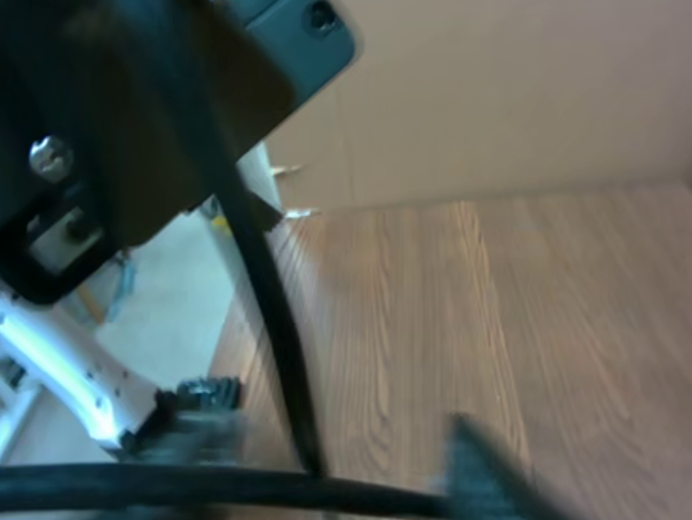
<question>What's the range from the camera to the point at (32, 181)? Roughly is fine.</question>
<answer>11 cm.</answer>
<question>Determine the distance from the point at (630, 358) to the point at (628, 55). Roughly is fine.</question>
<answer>50 cm.</answer>
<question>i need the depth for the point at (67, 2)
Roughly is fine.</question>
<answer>8 cm.</answer>
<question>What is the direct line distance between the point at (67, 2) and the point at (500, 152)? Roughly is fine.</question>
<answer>92 cm.</answer>
